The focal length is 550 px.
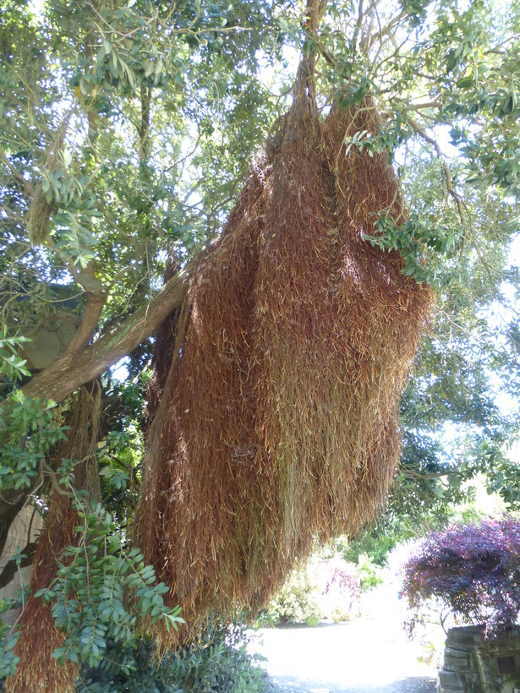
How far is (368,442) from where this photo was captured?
2.55m

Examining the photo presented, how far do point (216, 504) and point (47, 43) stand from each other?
3.20m

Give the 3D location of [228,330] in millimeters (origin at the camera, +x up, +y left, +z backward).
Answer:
(74, 148, -2598)

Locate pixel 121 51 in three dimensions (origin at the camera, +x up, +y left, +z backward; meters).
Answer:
(1.21, 0.57, -2.26)

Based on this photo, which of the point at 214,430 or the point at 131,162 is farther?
the point at 131,162

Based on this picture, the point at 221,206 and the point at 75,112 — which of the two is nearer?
the point at 75,112

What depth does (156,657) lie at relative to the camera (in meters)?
3.88

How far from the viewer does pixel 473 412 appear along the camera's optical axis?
4477 mm

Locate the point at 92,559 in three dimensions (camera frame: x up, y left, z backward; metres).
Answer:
(-0.94, 0.74, -2.43)

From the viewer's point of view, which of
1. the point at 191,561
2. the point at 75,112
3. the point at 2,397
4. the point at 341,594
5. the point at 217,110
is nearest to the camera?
the point at 191,561

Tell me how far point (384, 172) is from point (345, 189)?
0.70ft

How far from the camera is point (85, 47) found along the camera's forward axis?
2.96 metres

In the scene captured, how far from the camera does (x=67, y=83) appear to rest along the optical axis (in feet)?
10.6

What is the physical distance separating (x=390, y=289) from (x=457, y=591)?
560 centimetres

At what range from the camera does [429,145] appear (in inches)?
161

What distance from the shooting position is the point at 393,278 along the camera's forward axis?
8.19ft

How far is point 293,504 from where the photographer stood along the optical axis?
2.30 m

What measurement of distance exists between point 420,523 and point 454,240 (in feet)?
10.2

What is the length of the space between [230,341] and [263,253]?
17.1 inches

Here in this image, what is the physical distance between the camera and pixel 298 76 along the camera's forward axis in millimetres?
3080

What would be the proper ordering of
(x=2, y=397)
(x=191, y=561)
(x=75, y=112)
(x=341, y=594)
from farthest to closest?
1. (x=341, y=594)
2. (x=2, y=397)
3. (x=75, y=112)
4. (x=191, y=561)

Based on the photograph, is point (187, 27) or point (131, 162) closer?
point (187, 27)

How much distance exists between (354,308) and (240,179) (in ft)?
5.42
